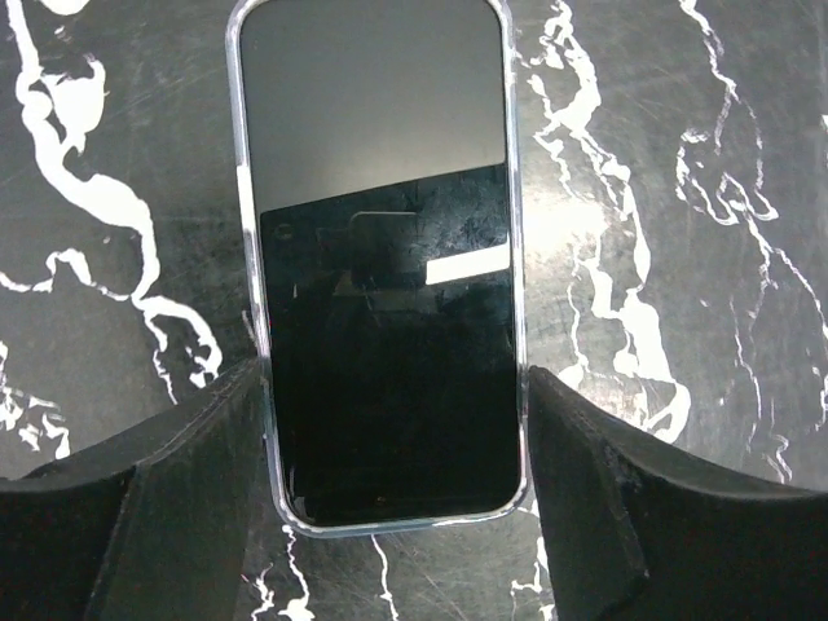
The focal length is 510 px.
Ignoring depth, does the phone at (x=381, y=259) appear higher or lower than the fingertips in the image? higher
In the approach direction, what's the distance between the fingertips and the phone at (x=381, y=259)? 1.7 cm
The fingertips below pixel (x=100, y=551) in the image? no
